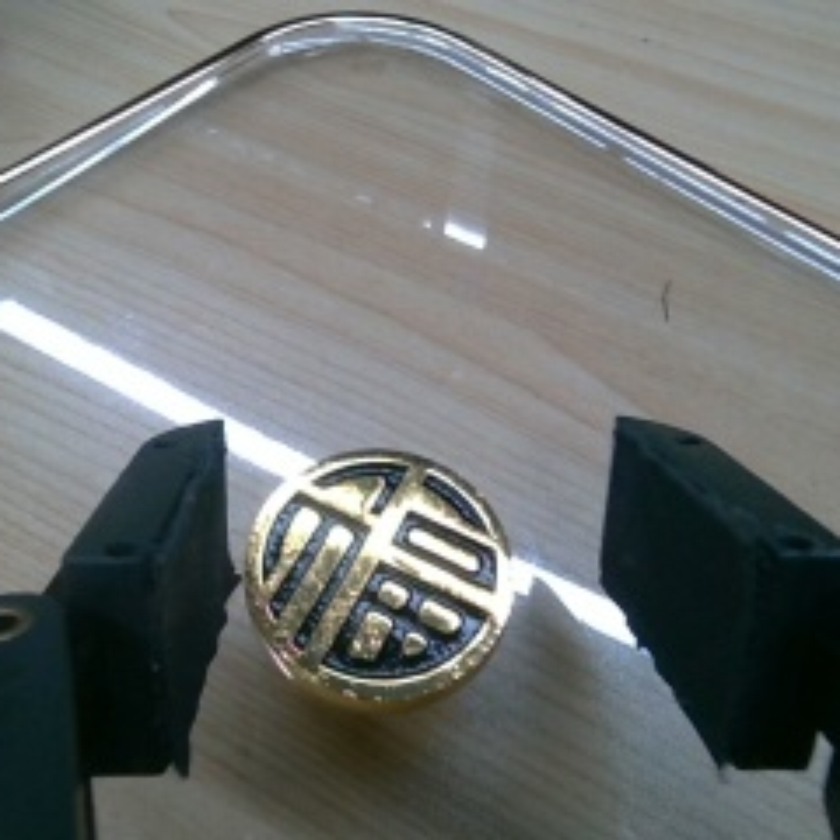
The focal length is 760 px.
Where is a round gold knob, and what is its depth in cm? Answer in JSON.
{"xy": [376, 558], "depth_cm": 10.3}
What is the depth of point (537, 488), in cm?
13.3
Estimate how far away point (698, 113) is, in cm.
19.1
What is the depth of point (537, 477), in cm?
13.4
